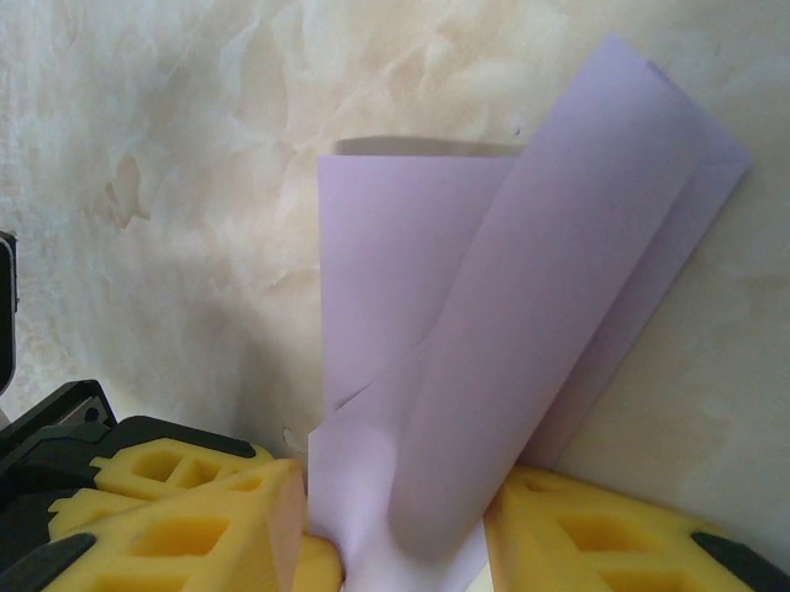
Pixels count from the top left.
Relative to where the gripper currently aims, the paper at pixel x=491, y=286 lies 0.01 metres right and 0.04 metres up.
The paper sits 0.07 metres from the camera.
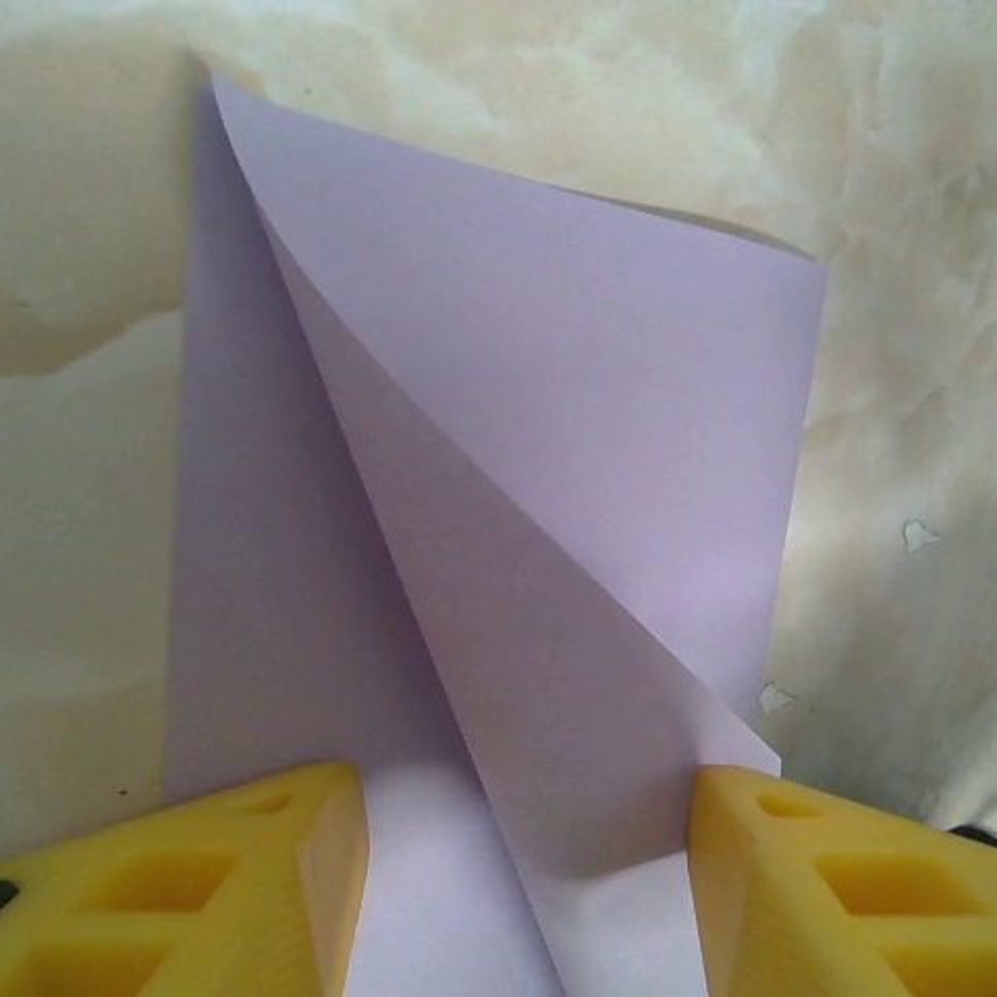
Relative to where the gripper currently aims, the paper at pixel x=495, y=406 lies 0.00 metres left and 0.04 metres up.
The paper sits 0.10 metres from the camera.
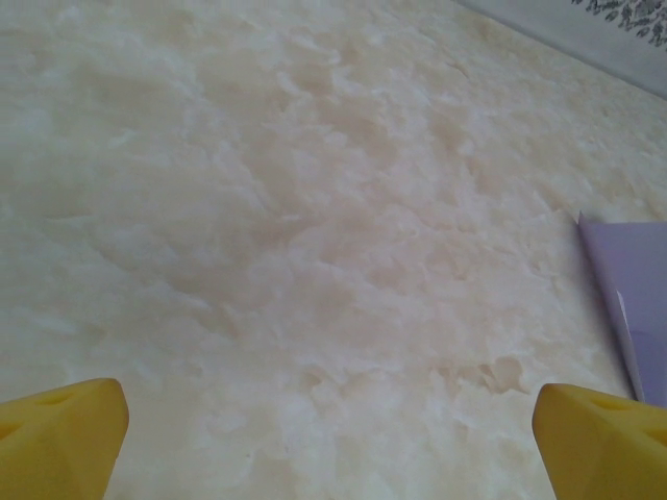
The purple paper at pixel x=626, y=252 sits 0.35 metres from the camera.
